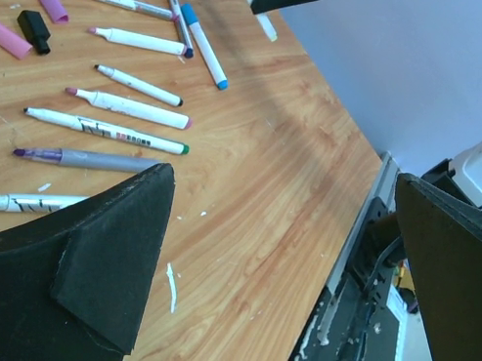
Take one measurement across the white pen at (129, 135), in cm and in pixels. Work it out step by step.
Actual size ≈ 12.7 cm
Edge pixels: (23, 109), (188, 150)
Size in pixels = √((188 − 23)² + (150 − 109)²) = 170 px
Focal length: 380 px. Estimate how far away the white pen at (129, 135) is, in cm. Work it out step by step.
Distance = focal length × actual size ÷ size in pixels = 380 × 12.7 ÷ 170 = 28.4 cm
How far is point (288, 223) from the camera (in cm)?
41.0
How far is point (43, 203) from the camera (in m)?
0.222
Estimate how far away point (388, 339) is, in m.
0.431
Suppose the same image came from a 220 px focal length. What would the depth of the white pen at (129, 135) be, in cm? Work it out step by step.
Distance = focal length × actual size ÷ size in pixels = 220 × 12.7 ÷ 170 = 16.4 cm
